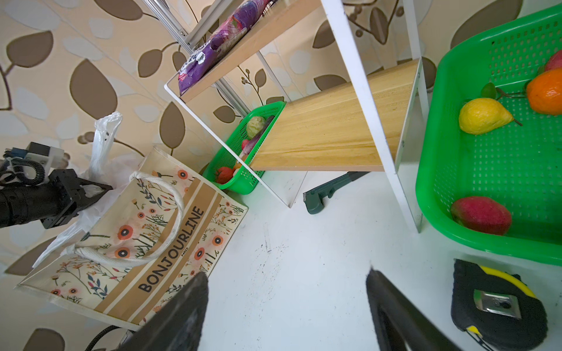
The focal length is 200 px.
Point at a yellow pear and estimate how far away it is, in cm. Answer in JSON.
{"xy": [484, 115], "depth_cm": 30.8}
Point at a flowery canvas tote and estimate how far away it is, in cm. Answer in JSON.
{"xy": [120, 295], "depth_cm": 43.2}
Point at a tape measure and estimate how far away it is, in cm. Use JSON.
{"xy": [496, 309], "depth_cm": 20.0}
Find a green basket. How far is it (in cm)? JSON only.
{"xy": [504, 165], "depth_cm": 29.2}
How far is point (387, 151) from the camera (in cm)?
20.0
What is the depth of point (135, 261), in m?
0.45
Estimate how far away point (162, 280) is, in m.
0.48
